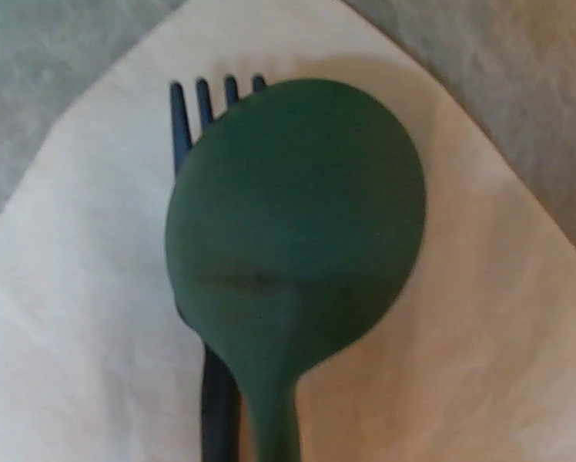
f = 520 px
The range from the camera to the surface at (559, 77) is 9 centimeters.
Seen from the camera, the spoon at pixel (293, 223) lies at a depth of 8 centimeters.
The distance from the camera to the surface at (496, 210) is 9 centimeters.
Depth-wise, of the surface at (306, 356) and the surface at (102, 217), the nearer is the surface at (306, 356).
